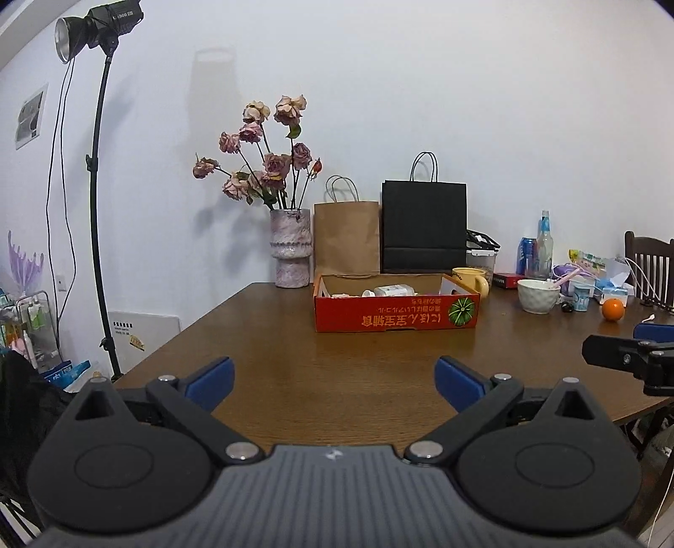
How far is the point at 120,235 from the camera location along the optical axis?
1090mm

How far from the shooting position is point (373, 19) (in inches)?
33.31

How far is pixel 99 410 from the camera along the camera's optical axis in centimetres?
7.0

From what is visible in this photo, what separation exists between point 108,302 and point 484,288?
1.47 metres

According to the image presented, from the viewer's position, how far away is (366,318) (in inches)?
22.77

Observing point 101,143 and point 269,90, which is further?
point 101,143

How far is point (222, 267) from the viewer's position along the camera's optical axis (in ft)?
3.54

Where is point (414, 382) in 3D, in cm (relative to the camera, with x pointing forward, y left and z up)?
(40.3, -10.7, -13.6)

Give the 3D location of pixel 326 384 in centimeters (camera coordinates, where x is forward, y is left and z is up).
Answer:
(40.5, 1.3, -13.8)

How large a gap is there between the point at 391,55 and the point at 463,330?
0.93 m

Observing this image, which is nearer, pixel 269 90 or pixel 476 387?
pixel 476 387

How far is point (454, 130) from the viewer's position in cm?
91.6

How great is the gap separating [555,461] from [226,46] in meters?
1.35

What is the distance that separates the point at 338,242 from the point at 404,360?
1.838 feet

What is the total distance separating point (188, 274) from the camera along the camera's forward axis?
1097 mm

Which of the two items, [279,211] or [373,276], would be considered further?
[279,211]

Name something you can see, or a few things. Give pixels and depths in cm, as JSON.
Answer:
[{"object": "red box", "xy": [396, 308], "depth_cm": 57.4}]

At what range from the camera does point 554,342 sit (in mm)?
485
